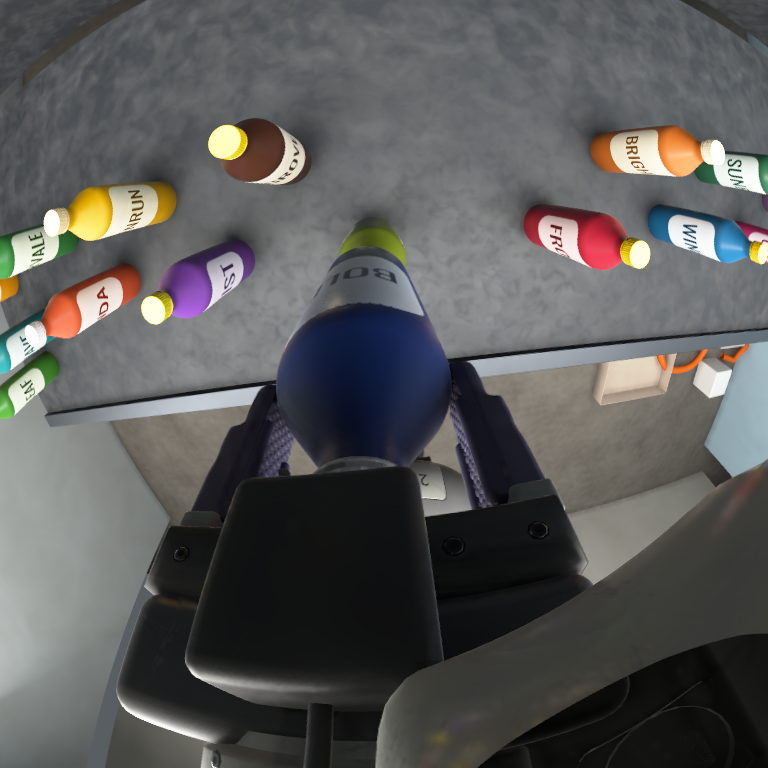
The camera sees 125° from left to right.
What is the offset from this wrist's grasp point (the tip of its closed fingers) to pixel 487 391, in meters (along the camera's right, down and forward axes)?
(0.499, 0.029, 1.471)

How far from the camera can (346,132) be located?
439 millimetres

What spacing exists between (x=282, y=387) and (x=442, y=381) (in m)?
0.06

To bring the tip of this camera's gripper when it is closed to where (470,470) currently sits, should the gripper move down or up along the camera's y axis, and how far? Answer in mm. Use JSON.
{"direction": "down", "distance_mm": 24}

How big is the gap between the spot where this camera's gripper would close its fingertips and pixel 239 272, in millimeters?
406

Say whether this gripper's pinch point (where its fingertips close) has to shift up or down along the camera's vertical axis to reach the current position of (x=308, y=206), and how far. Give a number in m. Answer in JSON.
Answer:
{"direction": "up", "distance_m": 0.285}

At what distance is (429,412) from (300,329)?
0.190 feet

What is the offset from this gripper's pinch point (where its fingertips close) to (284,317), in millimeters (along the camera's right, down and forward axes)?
(-165, -123, 432)

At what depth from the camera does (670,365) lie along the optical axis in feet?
4.95

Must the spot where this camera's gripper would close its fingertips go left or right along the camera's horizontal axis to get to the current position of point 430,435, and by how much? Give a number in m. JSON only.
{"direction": "right", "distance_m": 0.025}

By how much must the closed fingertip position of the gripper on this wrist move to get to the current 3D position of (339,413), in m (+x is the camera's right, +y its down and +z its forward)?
(-0.006, 0.002, -0.052)

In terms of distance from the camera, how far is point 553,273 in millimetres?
559

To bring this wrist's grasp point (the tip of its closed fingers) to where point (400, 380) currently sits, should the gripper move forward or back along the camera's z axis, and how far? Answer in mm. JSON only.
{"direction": "back", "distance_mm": 44}

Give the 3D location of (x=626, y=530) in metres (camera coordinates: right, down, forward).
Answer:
(1.700, 1.027, 1.923)

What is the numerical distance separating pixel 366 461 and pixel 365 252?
0.20m

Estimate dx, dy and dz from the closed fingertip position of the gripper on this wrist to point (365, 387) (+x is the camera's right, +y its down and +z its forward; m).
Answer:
(0.002, -0.006, -0.049)

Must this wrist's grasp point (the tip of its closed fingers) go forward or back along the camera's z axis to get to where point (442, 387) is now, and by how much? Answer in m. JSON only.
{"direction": "back", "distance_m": 0.027}

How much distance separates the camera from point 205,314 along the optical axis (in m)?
0.58

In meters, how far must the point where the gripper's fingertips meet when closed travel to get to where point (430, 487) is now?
0.45

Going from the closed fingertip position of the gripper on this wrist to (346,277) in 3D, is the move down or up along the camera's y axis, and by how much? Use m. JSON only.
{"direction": "up", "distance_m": 0.062}
